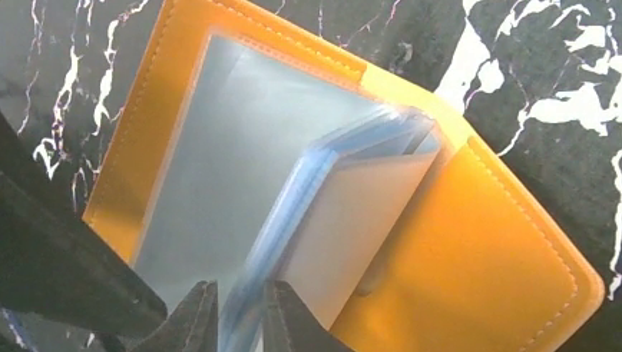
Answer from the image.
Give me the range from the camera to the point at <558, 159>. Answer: About 16.5 cm.
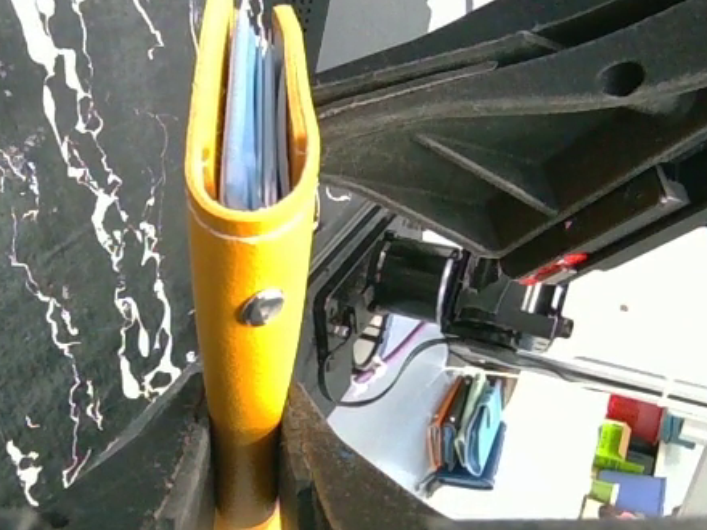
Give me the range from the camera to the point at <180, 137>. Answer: About 31.0 cm.
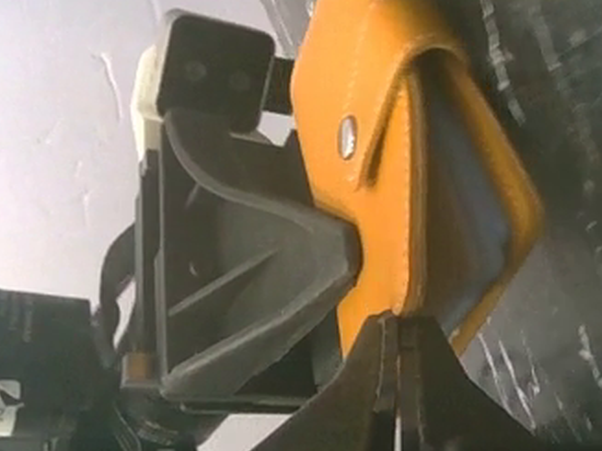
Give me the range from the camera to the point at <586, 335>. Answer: About 17.1 cm.
